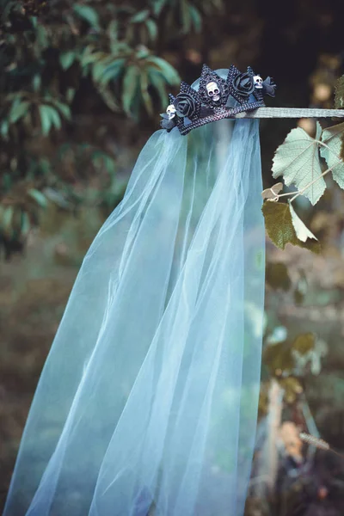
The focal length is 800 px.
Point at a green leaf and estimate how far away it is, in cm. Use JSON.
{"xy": [300, 162], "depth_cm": 105.7}
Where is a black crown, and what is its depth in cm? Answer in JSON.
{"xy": [216, 99], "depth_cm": 106.6}
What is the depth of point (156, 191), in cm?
114.2
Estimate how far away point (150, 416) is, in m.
1.132
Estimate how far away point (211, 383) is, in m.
1.087
